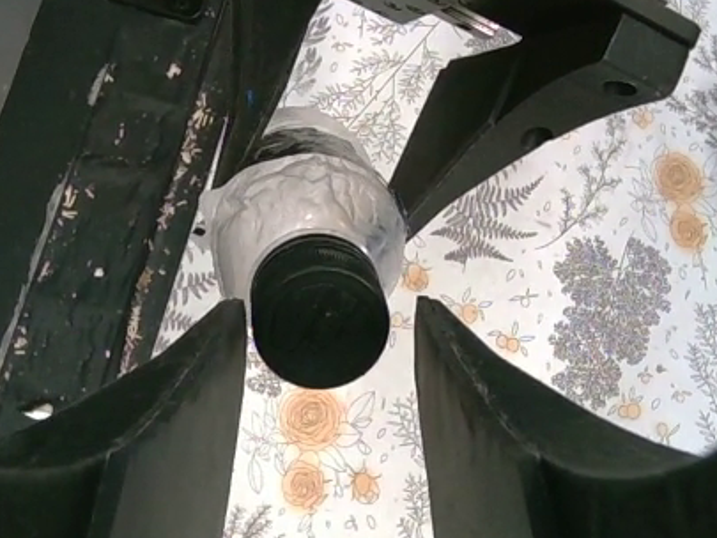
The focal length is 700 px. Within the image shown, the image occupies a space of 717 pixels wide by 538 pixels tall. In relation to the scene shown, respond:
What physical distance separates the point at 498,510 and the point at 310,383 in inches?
3.31

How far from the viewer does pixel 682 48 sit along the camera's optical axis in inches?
6.22

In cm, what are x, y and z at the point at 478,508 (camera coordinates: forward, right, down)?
(8.3, 1.4, 2.8)

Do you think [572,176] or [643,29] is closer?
[643,29]

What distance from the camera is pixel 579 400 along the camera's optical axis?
486 millimetres

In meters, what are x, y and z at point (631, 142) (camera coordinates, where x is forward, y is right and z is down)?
(0.528, 0.207, -0.097)

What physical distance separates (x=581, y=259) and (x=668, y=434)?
0.13 m

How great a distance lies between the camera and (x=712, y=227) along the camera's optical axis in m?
0.53

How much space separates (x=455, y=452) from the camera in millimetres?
97

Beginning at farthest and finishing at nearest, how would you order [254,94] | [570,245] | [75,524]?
1. [570,245]
2. [254,94]
3. [75,524]

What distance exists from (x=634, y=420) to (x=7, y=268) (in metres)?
0.43

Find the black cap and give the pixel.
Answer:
(323,307)

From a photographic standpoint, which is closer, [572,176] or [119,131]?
[119,131]

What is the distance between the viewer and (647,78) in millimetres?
157

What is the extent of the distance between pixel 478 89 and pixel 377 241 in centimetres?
6.0

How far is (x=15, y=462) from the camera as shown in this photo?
0.07 m

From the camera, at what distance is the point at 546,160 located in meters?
0.51

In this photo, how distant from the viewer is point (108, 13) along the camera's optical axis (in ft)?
1.56
